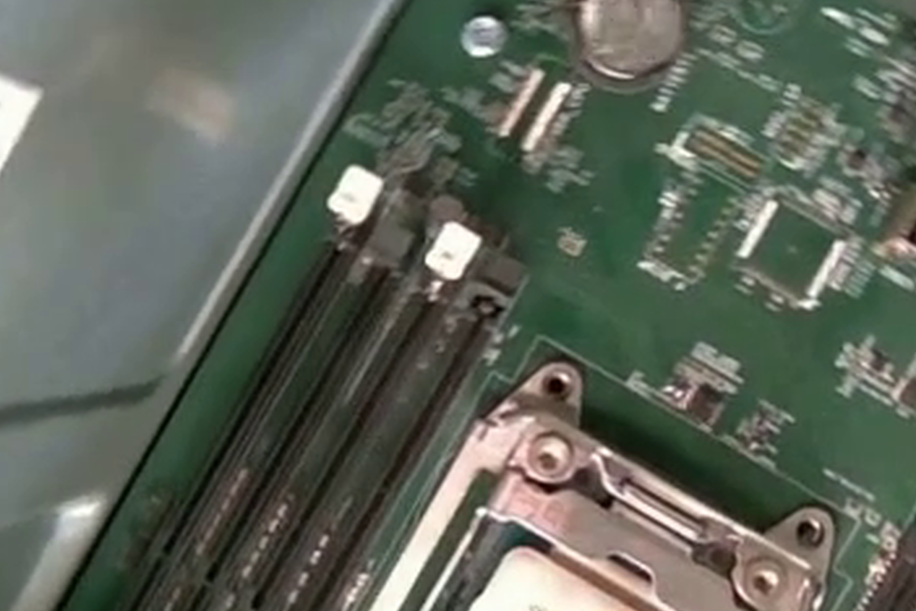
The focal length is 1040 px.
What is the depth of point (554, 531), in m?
0.193
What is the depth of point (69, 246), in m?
0.130
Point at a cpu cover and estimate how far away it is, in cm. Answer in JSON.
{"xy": [638, 533], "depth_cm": 19.3}
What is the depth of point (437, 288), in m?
0.194
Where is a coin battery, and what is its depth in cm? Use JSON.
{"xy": [632, 22], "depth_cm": 19.5}
